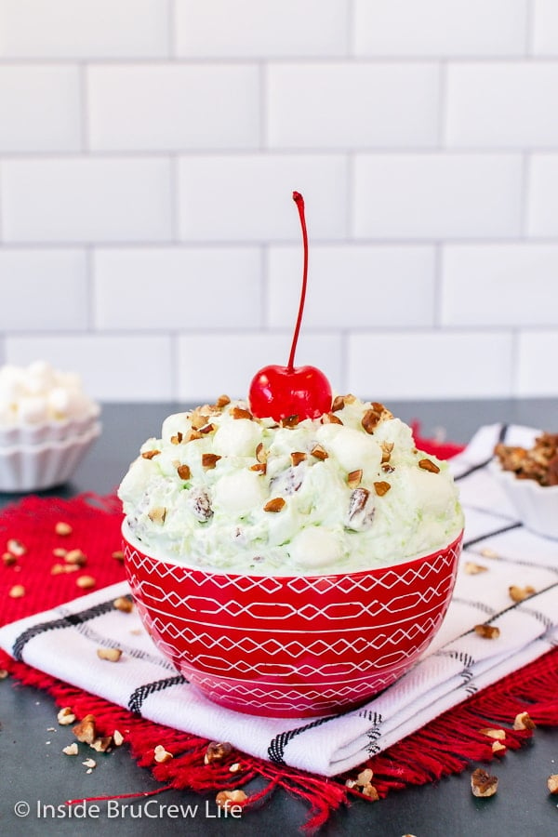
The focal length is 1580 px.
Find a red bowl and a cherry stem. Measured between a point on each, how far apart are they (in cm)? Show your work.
Red bowl: at (293, 629), depth: about 44.7 cm
Cherry stem: at (305, 279), depth: about 48.4 cm
Gap across the image: about 10.2 cm
Depth gap = 48.4 - 44.7 = 3.7 cm
Total distance = sqrt(gap across the image^2 + depth gap^2) = sqrt(10.2^2 + 3.7^2) = 10.9 cm
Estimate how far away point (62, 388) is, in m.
0.713
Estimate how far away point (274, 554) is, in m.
0.443
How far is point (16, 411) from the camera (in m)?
0.698
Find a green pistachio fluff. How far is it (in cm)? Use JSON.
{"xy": [288, 493], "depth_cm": 44.8}
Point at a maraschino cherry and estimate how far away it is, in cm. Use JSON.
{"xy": [291, 379], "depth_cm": 47.8}
